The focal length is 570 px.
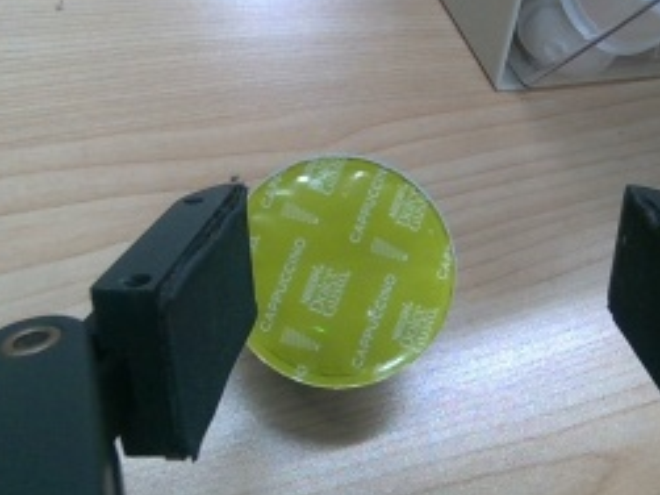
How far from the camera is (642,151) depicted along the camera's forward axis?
21.2 centimetres

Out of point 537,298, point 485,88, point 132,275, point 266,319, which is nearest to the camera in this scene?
point 132,275

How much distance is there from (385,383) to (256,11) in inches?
6.27

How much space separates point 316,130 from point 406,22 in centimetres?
7.7

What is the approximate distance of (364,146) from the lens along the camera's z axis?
0.198 meters

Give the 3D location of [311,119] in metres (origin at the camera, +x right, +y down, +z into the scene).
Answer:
(-0.006, -0.045, 0.203)

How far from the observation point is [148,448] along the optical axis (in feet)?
0.259

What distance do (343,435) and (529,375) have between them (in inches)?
2.18

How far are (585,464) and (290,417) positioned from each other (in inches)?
3.07

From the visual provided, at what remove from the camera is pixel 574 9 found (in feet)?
0.589

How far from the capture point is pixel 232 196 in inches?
3.94

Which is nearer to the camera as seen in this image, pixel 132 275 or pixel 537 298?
pixel 132 275

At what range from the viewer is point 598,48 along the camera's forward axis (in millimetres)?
188

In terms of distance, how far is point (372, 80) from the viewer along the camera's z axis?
0.217 m

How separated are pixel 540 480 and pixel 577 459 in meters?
0.013

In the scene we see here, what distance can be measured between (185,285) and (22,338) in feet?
0.066

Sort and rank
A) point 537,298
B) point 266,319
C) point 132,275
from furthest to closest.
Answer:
point 537,298 > point 266,319 > point 132,275

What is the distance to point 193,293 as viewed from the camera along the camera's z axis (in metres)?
0.080

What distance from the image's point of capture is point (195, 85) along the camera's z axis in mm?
206

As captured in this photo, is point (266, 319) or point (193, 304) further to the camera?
point (266, 319)

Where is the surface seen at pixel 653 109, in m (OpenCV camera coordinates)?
(0.137, -0.059, 0.226)

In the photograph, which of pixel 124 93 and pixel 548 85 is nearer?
pixel 124 93

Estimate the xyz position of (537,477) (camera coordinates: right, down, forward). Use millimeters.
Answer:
(53, 59, 142)
